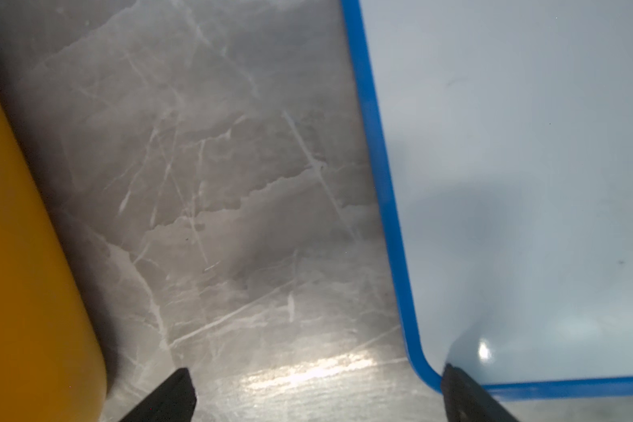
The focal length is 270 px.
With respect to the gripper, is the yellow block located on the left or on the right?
Pretty sure it's left.
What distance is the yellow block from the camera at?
I'd estimate 3.8 inches.
